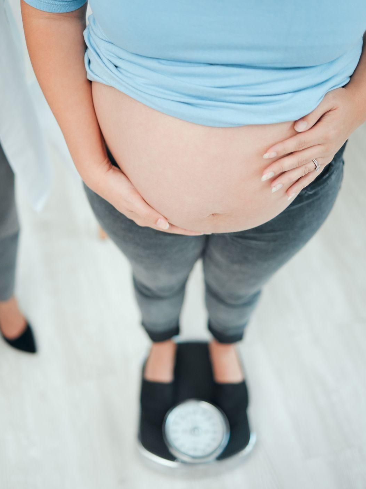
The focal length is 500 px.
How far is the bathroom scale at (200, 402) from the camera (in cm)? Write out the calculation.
Edges: (196, 341), (196, 465)
Real size ≈ 31.6 cm
Size in the image = 465 - 341 = 124 px
Distance from the camera = focal length · real size / size in the image = 500 · 31.6 / 124 = 127.4 cm
